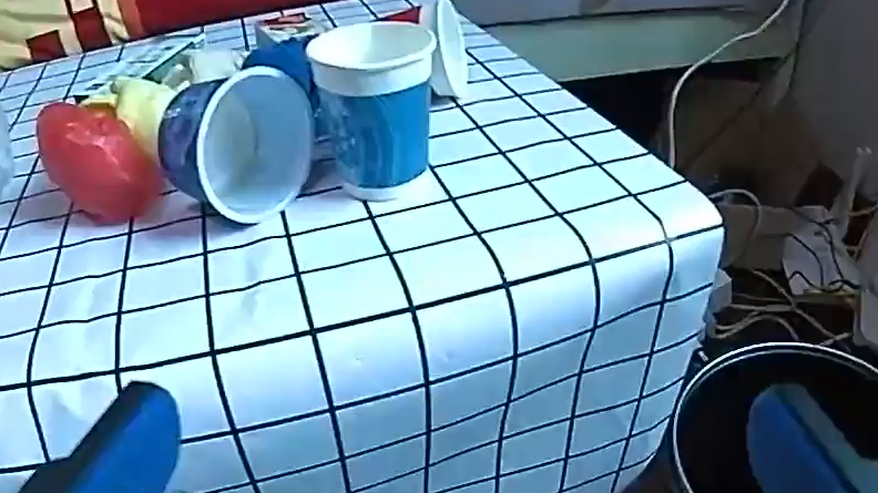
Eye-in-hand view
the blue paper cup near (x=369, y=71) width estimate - 5.6 cm
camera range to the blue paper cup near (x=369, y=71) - 33.0 cm
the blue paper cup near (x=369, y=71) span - 10.0 cm
